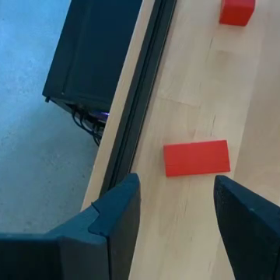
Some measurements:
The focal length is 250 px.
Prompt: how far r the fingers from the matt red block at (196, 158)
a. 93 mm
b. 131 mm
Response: b.

